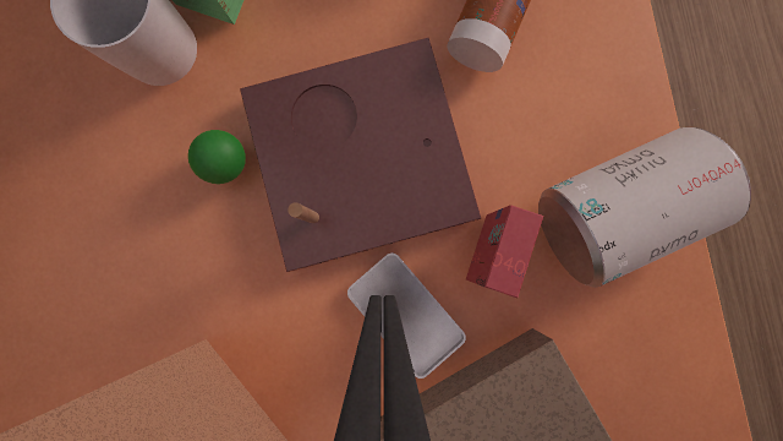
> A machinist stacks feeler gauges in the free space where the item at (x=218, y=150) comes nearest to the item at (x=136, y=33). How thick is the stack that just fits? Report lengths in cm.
Around 5.6 cm
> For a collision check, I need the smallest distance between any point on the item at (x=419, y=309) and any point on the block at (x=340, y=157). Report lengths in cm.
Around 0.7 cm
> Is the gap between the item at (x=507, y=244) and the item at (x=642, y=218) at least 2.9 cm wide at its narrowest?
Nope
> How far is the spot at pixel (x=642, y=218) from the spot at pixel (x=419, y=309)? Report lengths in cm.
Around 16.4 cm
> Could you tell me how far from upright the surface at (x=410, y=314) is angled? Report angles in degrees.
Around 90 degrees
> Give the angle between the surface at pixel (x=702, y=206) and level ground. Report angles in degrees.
Around 19 degrees
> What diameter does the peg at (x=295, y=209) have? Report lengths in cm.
Around 0.9 cm
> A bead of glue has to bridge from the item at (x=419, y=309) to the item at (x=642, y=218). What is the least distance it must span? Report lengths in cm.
Around 8.8 cm
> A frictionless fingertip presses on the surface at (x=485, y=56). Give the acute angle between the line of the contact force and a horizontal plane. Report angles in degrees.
Around 0 degrees
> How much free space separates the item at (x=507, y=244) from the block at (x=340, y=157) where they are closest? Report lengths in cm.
Around 0.6 cm
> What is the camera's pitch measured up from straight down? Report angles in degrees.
Around 4 degrees
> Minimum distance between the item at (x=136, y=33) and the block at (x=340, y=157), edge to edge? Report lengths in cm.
Around 5.1 cm
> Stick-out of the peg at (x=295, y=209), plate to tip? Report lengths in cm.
Around 5.9 cm
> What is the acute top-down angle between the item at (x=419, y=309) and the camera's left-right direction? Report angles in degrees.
Around 49 degrees
